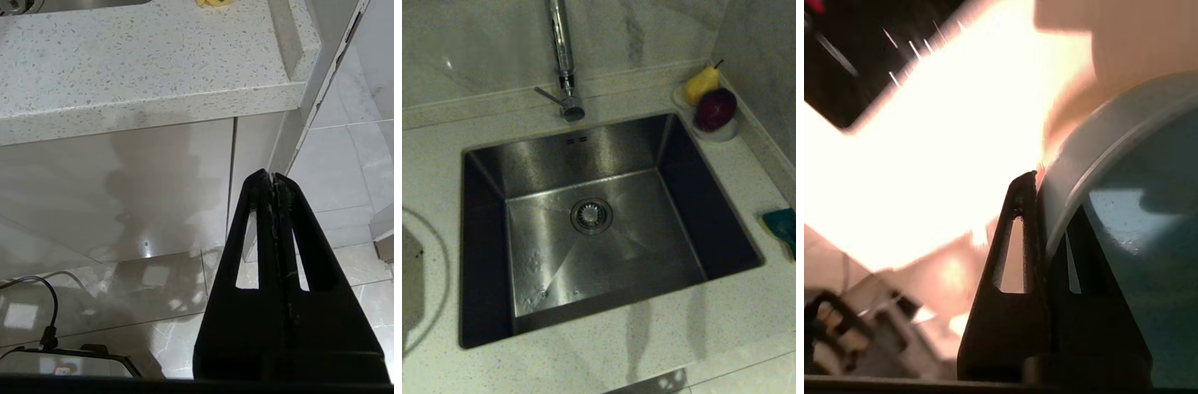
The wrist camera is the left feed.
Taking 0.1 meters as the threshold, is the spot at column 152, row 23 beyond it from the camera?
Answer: yes
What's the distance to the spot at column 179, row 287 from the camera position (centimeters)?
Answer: Roughly 92.5 centimeters.
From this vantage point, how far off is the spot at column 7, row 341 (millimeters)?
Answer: Around 949 millimeters.
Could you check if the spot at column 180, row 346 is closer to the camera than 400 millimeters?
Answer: no
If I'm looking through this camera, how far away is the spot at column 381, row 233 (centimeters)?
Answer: Roughly 77.7 centimeters.
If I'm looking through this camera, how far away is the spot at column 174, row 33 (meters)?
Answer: Looks like 0.298 meters.
